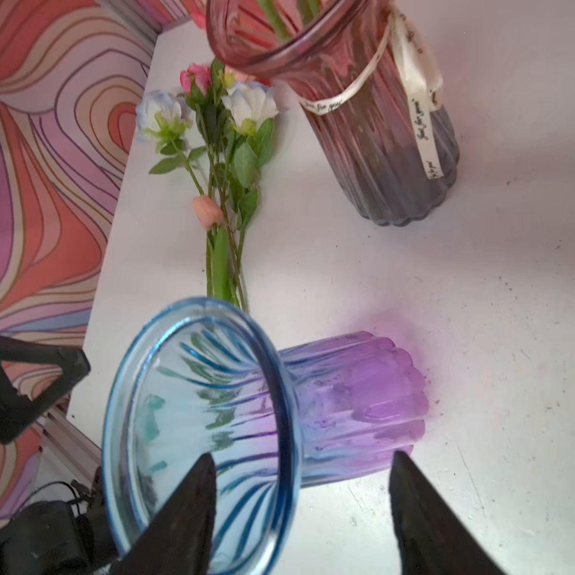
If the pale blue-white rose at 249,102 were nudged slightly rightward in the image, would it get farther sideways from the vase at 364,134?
no

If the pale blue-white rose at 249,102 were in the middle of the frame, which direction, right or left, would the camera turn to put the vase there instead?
right

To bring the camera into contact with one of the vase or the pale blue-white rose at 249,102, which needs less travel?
the vase

